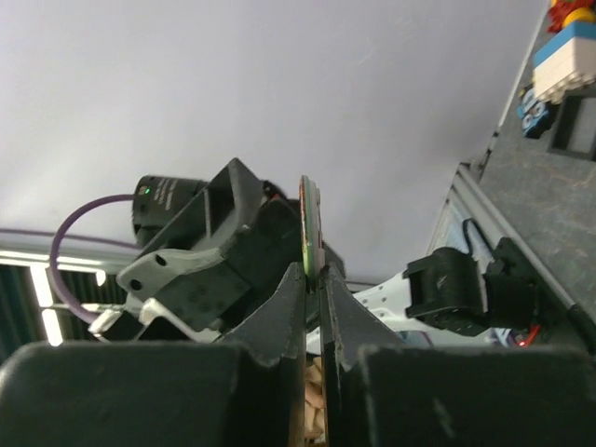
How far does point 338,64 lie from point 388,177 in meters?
0.217

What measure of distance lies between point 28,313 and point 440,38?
3.064 m

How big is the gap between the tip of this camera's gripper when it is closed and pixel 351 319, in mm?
59

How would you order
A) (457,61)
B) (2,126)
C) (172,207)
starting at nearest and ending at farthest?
1. (172,207)
2. (457,61)
3. (2,126)

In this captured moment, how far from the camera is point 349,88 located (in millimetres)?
641

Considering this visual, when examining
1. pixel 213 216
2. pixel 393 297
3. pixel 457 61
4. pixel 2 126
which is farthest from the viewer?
pixel 2 126

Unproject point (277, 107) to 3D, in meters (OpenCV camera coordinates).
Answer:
(-0.033, -0.189, 0.660)

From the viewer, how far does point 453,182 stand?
725mm

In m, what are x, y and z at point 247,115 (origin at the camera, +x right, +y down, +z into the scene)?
(-0.082, -0.178, 0.667)

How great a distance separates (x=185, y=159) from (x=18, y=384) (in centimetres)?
70.9

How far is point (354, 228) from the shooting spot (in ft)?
2.570

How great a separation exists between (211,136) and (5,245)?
46.4cm

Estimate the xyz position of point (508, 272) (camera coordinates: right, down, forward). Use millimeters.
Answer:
(272, 63, 503)

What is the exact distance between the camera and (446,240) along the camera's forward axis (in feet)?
2.401

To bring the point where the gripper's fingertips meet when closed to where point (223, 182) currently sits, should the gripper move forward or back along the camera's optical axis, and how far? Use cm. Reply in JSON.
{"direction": "forward", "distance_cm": 7.4}

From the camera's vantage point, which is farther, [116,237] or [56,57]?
[116,237]

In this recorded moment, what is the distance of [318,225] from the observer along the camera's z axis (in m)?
0.132

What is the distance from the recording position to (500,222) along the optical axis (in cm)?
55.1

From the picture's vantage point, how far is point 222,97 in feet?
2.141

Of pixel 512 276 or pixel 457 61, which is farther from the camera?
pixel 457 61

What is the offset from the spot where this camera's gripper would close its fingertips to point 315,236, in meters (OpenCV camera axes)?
(0.000, -0.013, -0.019)

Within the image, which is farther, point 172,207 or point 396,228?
point 396,228

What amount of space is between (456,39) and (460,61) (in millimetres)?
34

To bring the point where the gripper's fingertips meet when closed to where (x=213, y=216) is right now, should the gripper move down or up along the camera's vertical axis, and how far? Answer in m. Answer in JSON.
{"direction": "up", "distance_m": 0.021}

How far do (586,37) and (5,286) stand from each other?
3.108 m

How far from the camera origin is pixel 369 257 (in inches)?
32.29

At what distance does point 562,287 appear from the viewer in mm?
420
